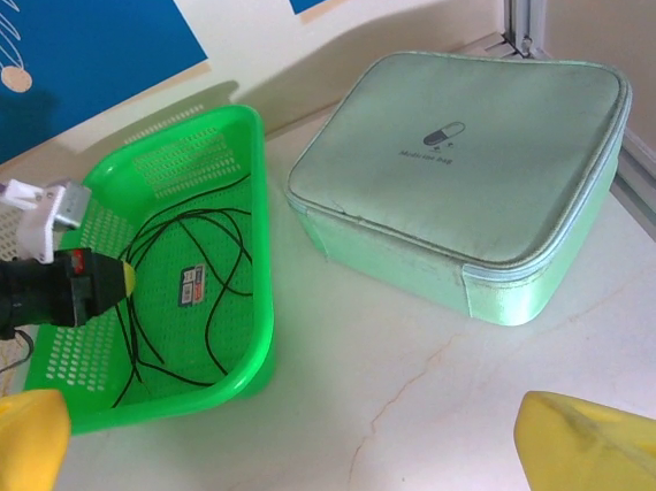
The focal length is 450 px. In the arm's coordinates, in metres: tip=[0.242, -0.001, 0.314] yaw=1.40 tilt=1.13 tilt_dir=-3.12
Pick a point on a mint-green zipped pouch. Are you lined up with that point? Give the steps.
Mint-green zipped pouch: at (460, 170)
Going straight down, the gripper lands: below the picture
Error right in the picture ≈ 0.069 m
Error up in the picture ≈ 0.252 m
Picture right, in the arm's axes = (cos(yaw), sin(yaw)) = (cos(1.40), sin(1.40)) = (0.170, 0.985)
Picture up, in the arm's axes = (-sin(yaw), cos(yaw)) = (-0.985, 0.170)
Move = error right × picture right + error up × picture up = 0.069 × (0.170, 0.985) + 0.252 × (-0.985, 0.170) = (-0.236, 0.111) m
Target = tip + move = (0.242, -0.001) + (-0.236, 0.111) = (0.006, 0.110) m
Length of the move = √((-0.236)² + 0.111²) = 0.261 m
Lined up (within 0.02 m)? 0.261 ≥ 0.02, so no
